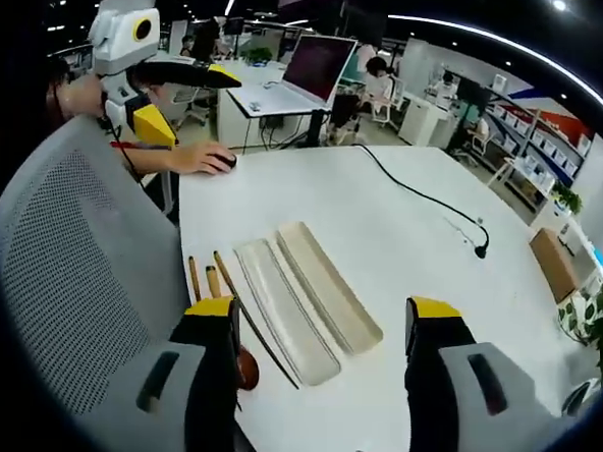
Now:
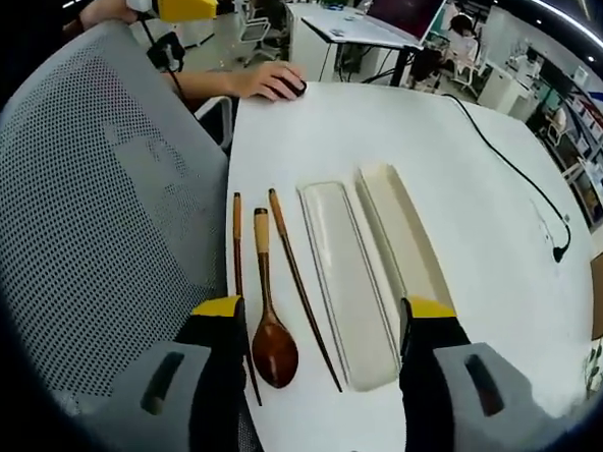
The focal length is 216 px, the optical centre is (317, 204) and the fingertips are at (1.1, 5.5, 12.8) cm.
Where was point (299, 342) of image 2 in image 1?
[257, 358]
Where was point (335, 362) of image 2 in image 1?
[288, 369]
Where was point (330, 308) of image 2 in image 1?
[275, 334]
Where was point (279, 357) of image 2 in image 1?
[246, 367]
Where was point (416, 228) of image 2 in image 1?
[328, 267]
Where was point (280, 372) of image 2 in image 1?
[249, 377]
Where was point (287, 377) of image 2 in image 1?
[254, 381]
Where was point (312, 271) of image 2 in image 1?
[256, 309]
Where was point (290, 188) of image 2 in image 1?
[228, 249]
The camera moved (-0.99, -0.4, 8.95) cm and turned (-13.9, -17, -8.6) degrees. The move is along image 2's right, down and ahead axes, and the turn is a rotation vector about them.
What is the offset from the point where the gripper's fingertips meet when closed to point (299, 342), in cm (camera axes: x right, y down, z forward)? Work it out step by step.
In image 1: (257, 358)
Lens distortion: too large to triangulate
Depth by eye: about 17.0 cm
Right of the camera: about -1.6 cm
Down from the camera: about 12.8 cm
Offset = (right, down, depth) - fingertips = (-1.6, 12.8, 17.0) - (1.1, 5.5, 12.8) = (-2.7, 7.3, 4.2) cm
Is that point where the fingertips would close? no
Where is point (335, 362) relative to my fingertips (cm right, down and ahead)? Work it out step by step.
In image 1: (288, 369)
Lens distortion: too large to triangulate
Depth by eye: about 16.0 cm
Right of the camera: about 1.7 cm
Down from the camera: about 14.6 cm
Offset = (right, down, depth) - fingertips = (1.7, 14.6, 16.0) - (1.1, 5.5, 12.8) = (0.6, 9.1, 3.2) cm
Is that point where the fingertips would close? no
